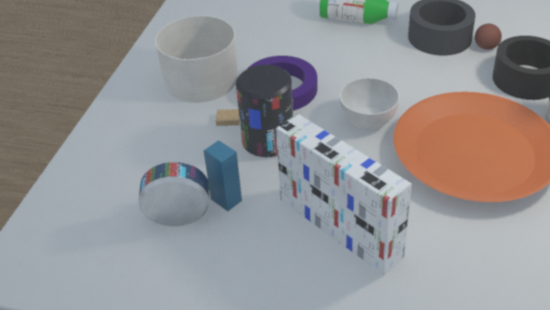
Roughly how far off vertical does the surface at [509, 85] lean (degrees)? 0
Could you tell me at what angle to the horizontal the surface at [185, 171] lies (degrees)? 26
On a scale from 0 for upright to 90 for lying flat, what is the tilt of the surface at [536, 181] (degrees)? 59
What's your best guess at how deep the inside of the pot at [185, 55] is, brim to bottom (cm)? 7.5
